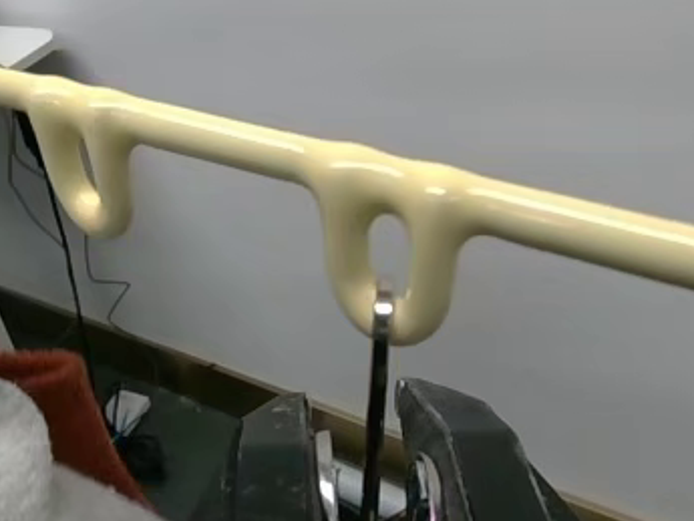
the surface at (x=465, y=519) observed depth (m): 0.07
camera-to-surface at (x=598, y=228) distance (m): 0.08
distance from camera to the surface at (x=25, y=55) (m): 0.96
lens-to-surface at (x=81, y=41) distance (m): 1.01
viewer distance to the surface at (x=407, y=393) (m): 0.10
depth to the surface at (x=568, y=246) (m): 0.09
